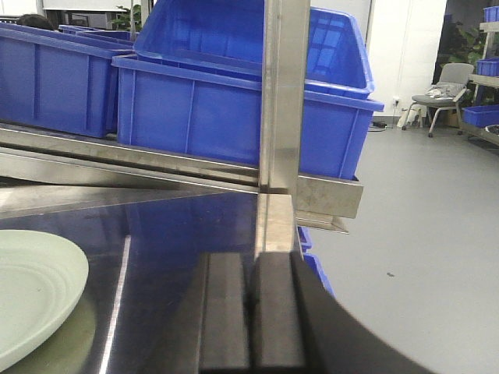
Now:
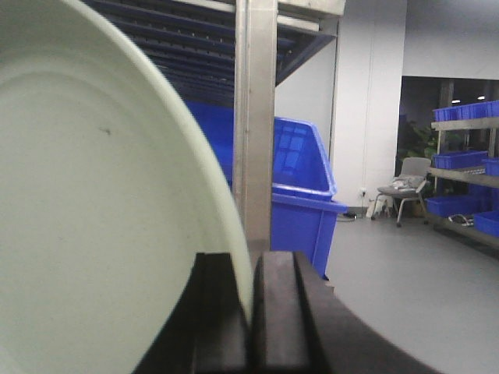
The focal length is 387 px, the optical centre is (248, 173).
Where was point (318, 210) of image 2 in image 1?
[353, 109]
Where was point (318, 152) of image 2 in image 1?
[356, 46]
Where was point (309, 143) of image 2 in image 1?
[347, 37]
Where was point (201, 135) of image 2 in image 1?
moved
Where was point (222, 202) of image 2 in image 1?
moved
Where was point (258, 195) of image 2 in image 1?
[290, 90]
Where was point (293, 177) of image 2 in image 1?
[326, 77]
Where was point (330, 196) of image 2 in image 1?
[366, 94]
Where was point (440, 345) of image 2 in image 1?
[460, 250]
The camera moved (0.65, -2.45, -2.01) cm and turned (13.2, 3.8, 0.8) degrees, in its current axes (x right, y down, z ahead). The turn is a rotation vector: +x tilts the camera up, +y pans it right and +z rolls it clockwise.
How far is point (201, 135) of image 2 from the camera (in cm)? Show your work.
Match in image 1: it moved, so can't triangulate
Estimated depth ≈ 10.7 cm
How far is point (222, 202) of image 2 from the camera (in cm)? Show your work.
Match in image 1: it moved, so can't triangulate
Estimated depth ≈ 10.3 cm
